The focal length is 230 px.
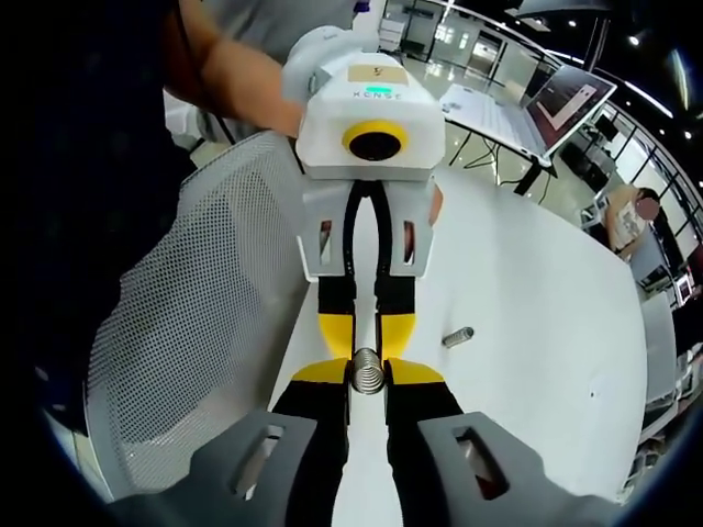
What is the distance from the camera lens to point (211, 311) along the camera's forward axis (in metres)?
0.181

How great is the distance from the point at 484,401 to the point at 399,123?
1.058 feet

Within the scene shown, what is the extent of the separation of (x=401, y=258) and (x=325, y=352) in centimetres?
17.0

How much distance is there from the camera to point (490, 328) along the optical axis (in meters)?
0.291

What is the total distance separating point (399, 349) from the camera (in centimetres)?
13.3

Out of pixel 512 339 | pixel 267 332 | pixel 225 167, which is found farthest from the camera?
pixel 512 339

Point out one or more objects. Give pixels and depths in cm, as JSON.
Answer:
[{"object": "spring-clad pin", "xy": [459, 336], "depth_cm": 23.7}]

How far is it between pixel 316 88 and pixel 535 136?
1.689ft

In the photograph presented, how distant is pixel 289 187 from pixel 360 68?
18.6 cm

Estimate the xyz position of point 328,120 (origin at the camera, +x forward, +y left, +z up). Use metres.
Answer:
(0.078, 0.012, 0.054)

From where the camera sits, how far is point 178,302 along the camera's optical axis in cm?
14.8

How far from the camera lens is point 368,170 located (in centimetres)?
11.6

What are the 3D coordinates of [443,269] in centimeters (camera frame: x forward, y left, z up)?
(33.4, -12.3, -1.5)

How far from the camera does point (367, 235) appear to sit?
348 mm

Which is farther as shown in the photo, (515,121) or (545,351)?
(515,121)

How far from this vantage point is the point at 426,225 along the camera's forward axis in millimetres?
136

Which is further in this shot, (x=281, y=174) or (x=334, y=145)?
(x=281, y=174)

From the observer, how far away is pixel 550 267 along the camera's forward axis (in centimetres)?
37.8
